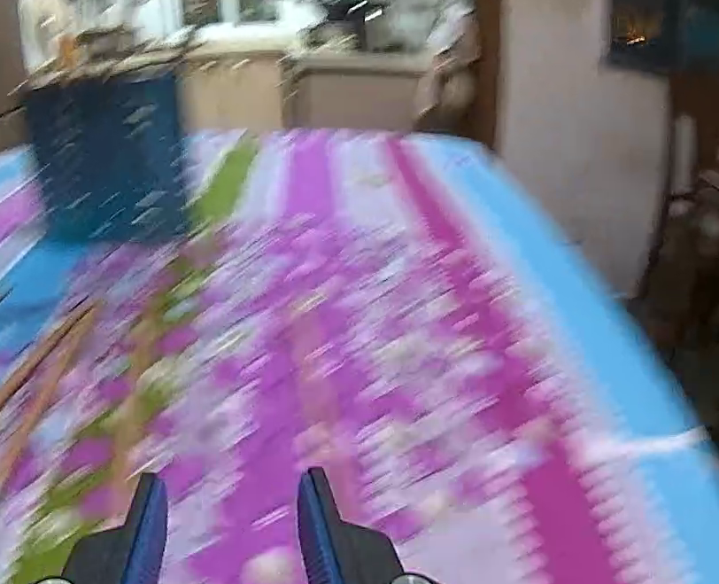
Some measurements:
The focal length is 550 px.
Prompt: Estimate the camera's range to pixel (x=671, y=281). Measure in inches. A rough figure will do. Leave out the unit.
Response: 66

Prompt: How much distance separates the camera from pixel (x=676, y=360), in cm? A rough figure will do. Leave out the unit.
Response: 156

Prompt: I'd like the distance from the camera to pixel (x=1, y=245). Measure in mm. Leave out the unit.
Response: 410

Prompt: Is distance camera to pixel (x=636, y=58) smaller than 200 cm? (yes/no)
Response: Yes

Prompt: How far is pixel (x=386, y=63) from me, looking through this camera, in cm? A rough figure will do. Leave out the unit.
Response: 169

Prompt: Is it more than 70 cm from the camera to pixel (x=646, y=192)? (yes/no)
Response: Yes

